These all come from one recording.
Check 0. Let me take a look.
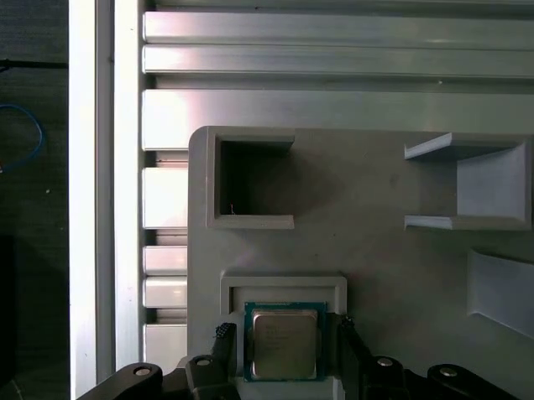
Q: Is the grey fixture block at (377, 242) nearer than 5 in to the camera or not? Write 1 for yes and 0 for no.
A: 0
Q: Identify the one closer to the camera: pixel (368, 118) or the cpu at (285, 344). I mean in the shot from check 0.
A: The cpu at (285, 344) is closest.
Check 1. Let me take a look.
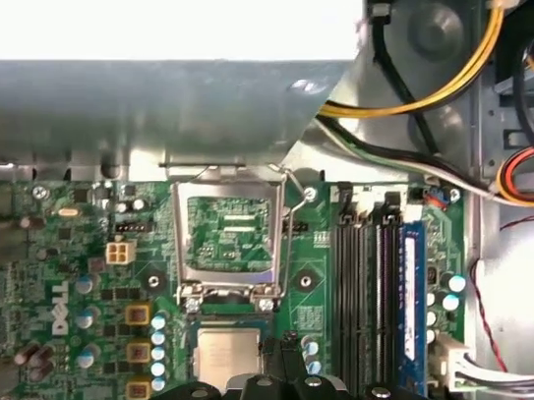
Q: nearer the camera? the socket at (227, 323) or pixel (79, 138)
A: Closer: pixel (79, 138)
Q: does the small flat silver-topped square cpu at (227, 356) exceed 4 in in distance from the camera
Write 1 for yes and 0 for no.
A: 1
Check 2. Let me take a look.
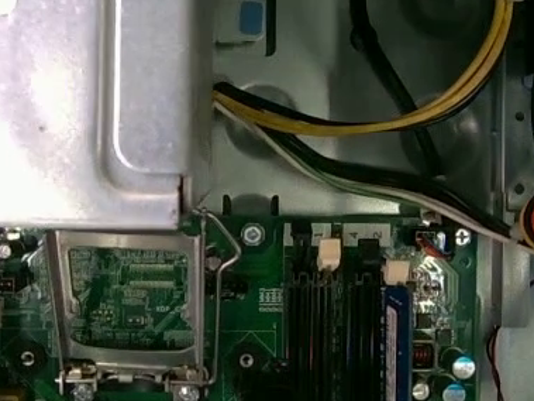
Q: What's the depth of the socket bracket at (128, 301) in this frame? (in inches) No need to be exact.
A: Its depth is about 8 in.
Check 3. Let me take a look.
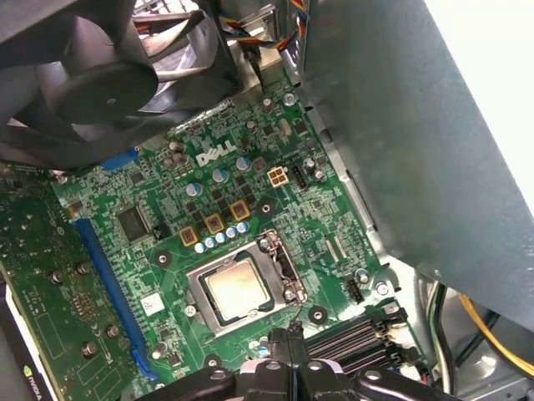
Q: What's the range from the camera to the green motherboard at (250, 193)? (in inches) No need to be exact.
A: 8 in.
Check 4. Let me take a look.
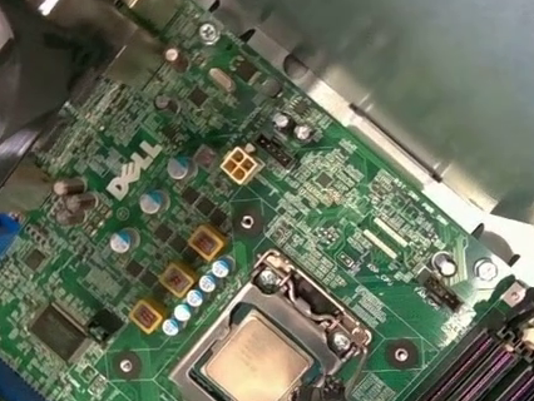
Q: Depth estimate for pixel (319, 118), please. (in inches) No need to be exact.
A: I'd estimate 7 in.
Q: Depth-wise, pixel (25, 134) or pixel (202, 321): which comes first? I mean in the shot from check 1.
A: It's pixel (25, 134).
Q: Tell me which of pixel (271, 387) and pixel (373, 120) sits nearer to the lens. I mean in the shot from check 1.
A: Pixel (271, 387), by the look of it.
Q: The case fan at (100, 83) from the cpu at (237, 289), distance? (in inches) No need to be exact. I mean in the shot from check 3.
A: Just about 6 in.
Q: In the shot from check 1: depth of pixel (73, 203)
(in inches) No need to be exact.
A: Roughly 8 in from the viewpoint.
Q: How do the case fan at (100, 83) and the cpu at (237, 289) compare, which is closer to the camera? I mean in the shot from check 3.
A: The closer one is the case fan.
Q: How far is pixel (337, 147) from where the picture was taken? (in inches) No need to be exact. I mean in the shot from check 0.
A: Roughly 7 in.
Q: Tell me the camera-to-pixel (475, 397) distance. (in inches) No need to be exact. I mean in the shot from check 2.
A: About 8 in.
